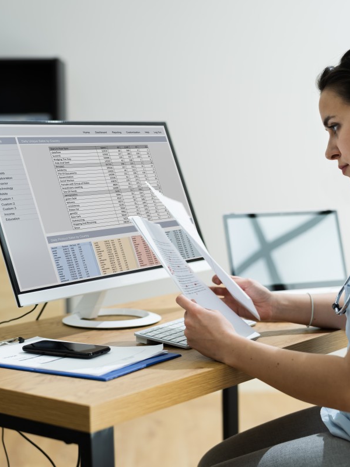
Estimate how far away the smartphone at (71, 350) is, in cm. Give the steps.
Edges: (24, 345), (105, 353)
True span parallel to the image plane ≈ 14.5 cm
Apparent span = √((105 - 24)² + (353 - 345)²) = 81 px
Focal length ≈ 660 px
Distance = focal length × true span / apparent span = 660 × 14.5 / 81 = 118.1 cm
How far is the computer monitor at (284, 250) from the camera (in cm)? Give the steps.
Edges: (228, 253), (342, 248)
True span parallel to the image plane ≈ 33.5 cm
Apparent span = √((342 - 228)² + (253 - 248)²) = 114 px
Distance = focal length × true span / apparent span = 660 × 33.5 / 114 = 193.9 cm
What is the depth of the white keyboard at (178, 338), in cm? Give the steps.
Edges: (134, 335), (256, 323)
True span parallel to the image plane ≈ 23.7 cm
Apparent span = √((256 - 134)² + (335 - 323)²) = 123 px
Distance = focal length × true span / apparent span = 660 × 23.7 / 123 = 127.2 cm
